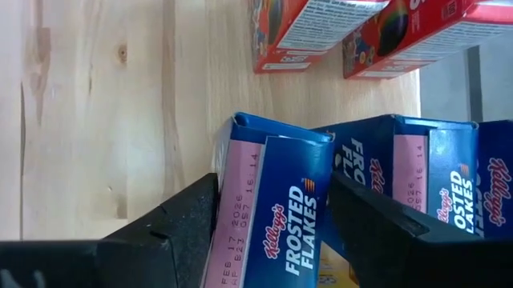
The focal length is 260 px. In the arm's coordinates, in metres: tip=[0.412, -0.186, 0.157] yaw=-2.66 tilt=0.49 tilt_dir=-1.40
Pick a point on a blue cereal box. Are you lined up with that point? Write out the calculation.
Blue cereal box: pixel (276, 209)
Where the gripper would land: (280, 186)
Error right in the image ≈ -0.006 m
Error up in the image ≈ -0.006 m
Image right, in the arm's axes = (cos(yaw), sin(yaw)) = (cos(-2.66), sin(-2.66)) = (-0.886, -0.463)
Image up, in the arm's axes = (-sin(yaw), cos(yaw)) = (0.463, -0.886)
Move = error right · image right + error up · image up = -0.006 · (-0.886, -0.463) + (-0.006) · (0.463, -0.886) = (0.003, 0.008) m
Target = tip + move = (0.412, -0.186) + (0.003, 0.008) = (0.415, -0.178) m
Length of the move = √(0.003² + 0.008²) = 0.009 m
Lined up (within 0.02 m)? 0.009 < 0.02, so yes
